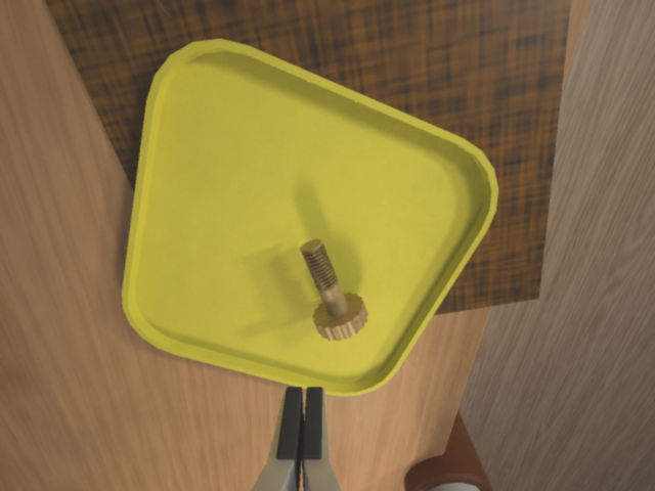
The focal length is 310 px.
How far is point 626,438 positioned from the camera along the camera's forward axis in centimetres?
146.7

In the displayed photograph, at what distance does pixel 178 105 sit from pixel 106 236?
0.361 ft

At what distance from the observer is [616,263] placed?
1.075 meters

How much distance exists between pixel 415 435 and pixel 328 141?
29.8 centimetres

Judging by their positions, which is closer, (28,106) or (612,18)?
(28,106)

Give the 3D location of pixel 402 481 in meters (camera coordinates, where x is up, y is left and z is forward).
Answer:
(-0.263, -0.084, 0.351)

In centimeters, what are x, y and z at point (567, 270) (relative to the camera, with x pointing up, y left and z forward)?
(-8.6, -82.7, 108.5)

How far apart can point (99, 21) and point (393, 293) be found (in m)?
0.245

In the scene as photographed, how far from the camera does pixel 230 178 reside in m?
0.203

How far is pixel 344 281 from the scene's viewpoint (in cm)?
23.6

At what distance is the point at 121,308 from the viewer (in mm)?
250

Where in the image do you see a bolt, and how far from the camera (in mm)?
(338,310), 215 mm

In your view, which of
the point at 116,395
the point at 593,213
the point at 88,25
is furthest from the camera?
the point at 593,213

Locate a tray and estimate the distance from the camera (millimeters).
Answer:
(279, 188), 206 millimeters

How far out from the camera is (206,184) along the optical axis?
204 mm

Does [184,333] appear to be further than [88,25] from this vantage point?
Yes

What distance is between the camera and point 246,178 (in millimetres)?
203

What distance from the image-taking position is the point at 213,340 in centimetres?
25.9

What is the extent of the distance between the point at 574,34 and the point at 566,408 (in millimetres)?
1721
